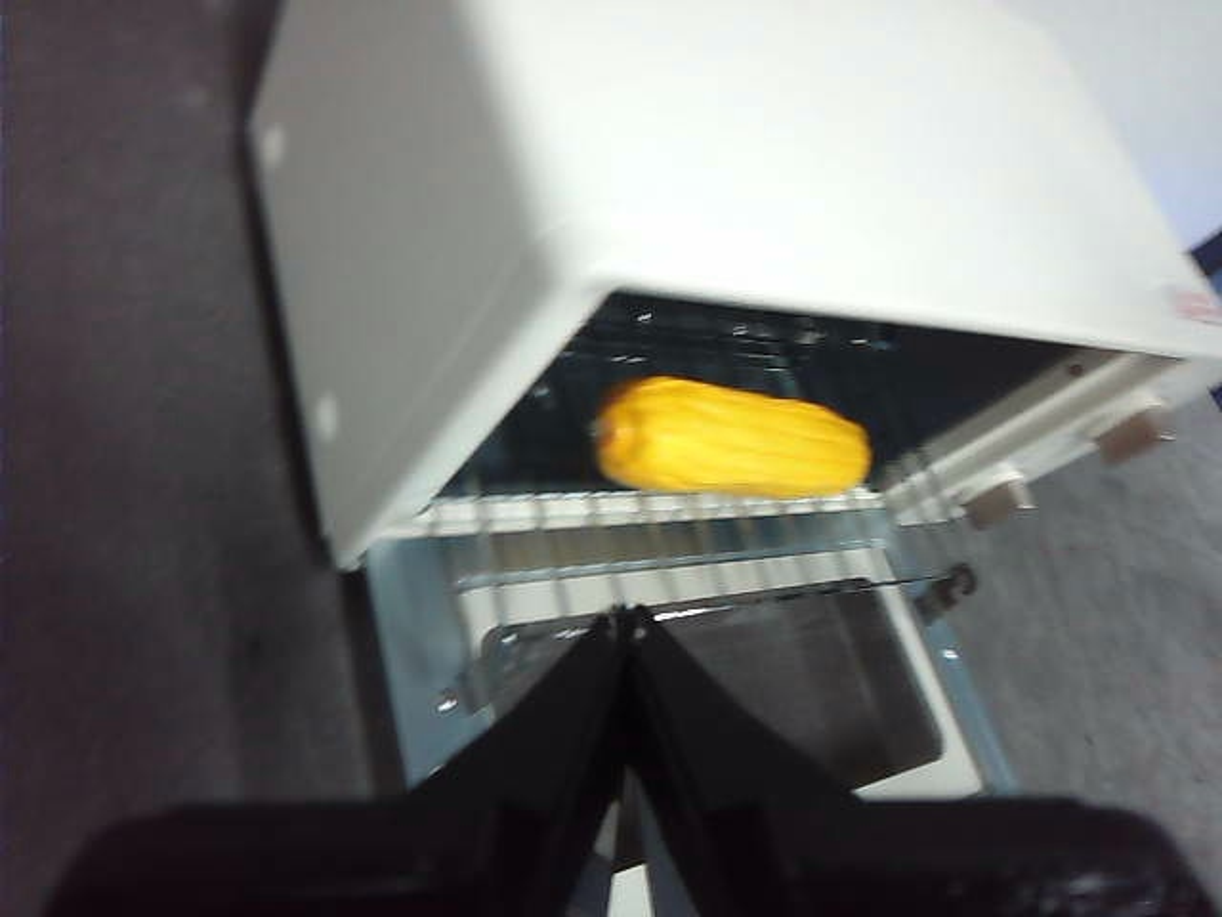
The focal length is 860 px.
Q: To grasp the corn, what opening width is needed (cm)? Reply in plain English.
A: I'd estimate 3.6cm.
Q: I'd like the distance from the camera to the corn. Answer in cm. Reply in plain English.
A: The corn sits about 28.7cm away.
